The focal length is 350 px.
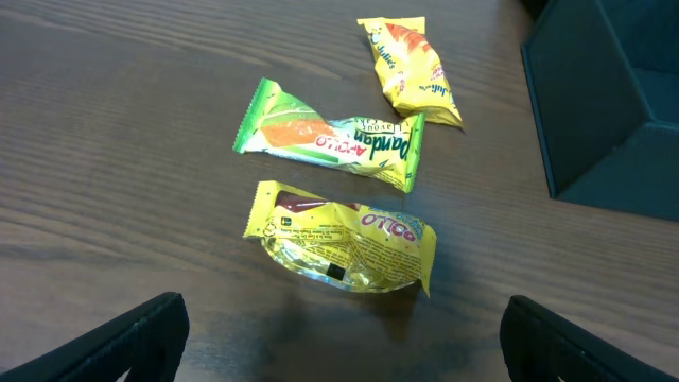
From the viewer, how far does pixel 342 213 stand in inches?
7.40

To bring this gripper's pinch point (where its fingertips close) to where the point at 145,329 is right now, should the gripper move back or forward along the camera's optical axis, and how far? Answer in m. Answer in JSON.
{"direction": "back", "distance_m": 0.019}

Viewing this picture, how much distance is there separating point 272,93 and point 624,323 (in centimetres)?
26.2

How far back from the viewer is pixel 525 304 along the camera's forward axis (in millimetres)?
86

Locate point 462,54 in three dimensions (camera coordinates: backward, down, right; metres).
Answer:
(-0.324, -0.129, 0.113)

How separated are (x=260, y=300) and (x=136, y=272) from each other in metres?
0.071

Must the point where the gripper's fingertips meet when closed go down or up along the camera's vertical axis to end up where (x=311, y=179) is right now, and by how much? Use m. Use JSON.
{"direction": "up", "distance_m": 0.041}

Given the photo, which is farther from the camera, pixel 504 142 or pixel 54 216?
pixel 504 142

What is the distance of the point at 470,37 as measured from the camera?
1.117 feet

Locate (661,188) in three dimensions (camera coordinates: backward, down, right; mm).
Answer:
(-209, -2, 196)

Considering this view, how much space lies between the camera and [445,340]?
0.612 feet

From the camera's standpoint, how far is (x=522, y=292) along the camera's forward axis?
0.205m

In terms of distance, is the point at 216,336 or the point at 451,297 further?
the point at 451,297

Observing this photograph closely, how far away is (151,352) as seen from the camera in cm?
8.0

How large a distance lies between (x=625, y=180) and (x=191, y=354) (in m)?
0.266

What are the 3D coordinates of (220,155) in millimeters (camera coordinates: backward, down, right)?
(-236, -25, -84)

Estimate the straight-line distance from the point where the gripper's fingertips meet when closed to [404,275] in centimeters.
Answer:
9.3

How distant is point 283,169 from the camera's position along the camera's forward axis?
23.5 centimetres

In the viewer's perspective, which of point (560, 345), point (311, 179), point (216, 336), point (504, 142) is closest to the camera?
point (560, 345)

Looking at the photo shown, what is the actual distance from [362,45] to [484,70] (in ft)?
0.375

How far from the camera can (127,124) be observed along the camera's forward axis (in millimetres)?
242

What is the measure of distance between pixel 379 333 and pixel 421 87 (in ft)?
0.568

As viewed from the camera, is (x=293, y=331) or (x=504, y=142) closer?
(x=293, y=331)

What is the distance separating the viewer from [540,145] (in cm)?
27.2

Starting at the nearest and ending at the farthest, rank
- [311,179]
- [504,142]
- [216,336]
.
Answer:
[216,336] → [311,179] → [504,142]

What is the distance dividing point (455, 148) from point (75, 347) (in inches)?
9.76

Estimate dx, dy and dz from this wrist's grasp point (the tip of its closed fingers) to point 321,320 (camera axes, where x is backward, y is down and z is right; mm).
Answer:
(-90, 36, -10)
